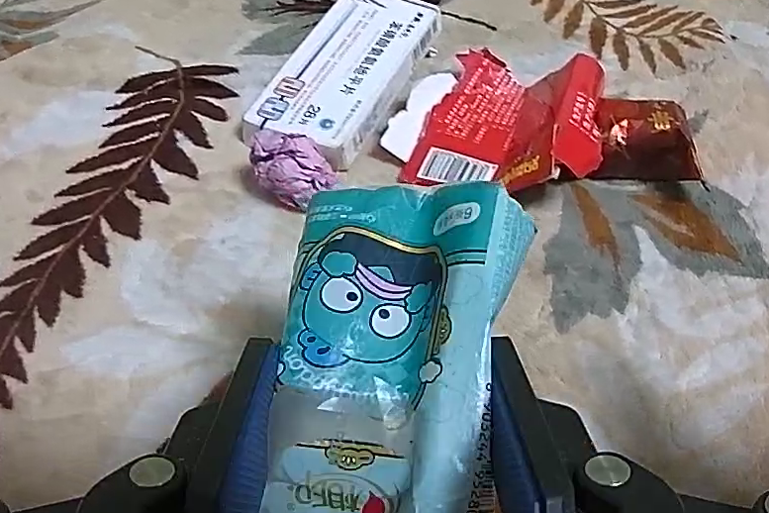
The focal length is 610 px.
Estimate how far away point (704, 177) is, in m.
0.261
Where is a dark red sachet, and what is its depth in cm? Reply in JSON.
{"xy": [647, 138], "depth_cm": 24.4}
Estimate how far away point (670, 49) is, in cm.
34.0
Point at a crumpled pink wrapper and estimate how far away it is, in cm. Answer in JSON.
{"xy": [291, 167], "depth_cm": 23.1}
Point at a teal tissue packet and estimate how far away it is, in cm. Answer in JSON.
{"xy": [400, 321], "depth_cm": 11.5}
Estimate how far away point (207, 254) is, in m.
0.219
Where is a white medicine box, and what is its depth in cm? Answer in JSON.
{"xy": [350, 73], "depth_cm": 27.6}
